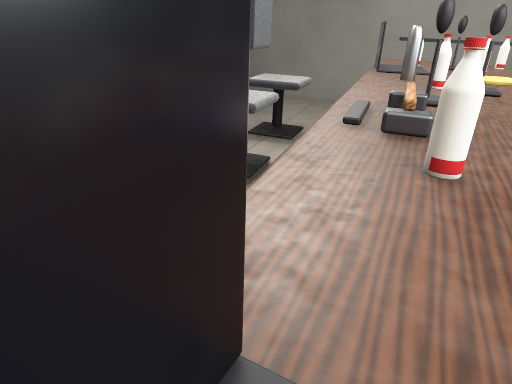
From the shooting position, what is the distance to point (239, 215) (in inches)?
8.70

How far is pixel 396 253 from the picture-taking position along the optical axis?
0.44 meters

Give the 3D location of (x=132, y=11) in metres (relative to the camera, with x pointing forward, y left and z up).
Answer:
(0.120, 0.041, 0.059)

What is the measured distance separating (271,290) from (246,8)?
27.1 cm

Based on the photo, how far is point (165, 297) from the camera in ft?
0.57

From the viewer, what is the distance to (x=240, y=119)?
0.643 feet

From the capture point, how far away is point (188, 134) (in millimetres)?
160

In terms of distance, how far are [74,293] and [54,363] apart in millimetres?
25

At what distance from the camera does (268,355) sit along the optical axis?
298mm

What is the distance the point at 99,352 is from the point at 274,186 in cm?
48.1

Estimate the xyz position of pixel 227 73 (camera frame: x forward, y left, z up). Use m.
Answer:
(0.176, 0.014, 0.057)

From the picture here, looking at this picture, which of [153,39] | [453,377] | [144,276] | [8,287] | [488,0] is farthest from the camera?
[488,0]

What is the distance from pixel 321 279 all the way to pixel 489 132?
873 mm

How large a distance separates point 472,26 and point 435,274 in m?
5.00

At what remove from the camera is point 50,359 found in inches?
4.87

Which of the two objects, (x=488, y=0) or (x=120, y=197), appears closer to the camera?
(x=120, y=197)

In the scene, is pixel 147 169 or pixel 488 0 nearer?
pixel 147 169

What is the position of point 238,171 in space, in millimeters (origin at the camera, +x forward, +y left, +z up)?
(207, 10, 12)

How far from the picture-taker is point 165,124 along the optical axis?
0.15m

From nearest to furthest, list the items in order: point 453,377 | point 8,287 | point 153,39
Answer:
1. point 8,287
2. point 153,39
3. point 453,377

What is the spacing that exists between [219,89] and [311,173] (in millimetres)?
512

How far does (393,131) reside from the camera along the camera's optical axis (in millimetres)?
934
